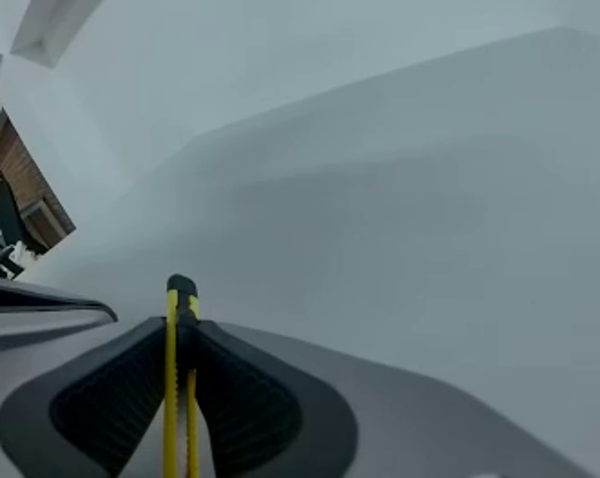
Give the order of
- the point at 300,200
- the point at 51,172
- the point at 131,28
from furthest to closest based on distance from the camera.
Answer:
the point at 51,172 → the point at 131,28 → the point at 300,200

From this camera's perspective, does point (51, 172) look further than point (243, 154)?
Yes

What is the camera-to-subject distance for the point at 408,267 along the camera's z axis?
6.84 inches

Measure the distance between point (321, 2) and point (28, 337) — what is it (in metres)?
0.69

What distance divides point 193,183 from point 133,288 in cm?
24.3

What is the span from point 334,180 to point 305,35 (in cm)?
46.2

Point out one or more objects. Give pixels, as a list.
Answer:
- yellow utility knife (180, 426)
- bench (486, 181)

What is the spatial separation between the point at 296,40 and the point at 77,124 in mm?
1042

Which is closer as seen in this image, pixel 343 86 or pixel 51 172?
pixel 343 86

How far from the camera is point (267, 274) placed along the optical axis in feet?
0.68

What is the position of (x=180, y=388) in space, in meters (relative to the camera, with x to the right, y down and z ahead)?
(-0.042, 0.061, 0.097)

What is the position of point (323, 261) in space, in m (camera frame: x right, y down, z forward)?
(0.016, 0.016, 0.201)

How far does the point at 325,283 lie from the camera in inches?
7.28

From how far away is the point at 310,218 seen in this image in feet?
0.81

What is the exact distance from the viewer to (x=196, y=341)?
100 mm

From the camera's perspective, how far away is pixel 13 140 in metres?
1.26

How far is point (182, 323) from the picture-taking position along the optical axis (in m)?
0.10

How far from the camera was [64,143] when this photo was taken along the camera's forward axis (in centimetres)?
83.0
